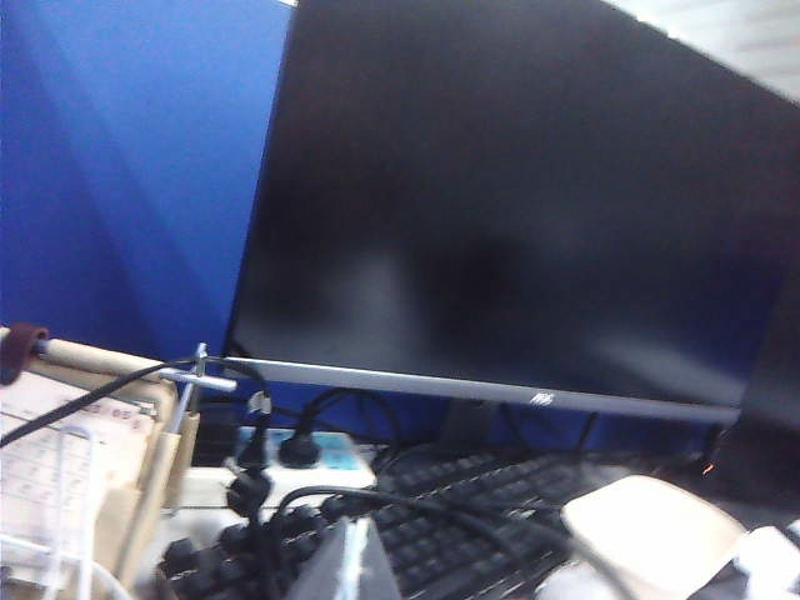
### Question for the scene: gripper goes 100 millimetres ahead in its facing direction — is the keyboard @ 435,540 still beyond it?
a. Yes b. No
a

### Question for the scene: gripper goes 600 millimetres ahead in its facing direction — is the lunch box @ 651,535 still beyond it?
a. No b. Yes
a

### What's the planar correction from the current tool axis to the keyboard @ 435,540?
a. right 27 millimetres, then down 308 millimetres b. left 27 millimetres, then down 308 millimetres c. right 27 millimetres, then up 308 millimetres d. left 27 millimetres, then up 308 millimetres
a

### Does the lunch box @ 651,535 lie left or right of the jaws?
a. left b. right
b

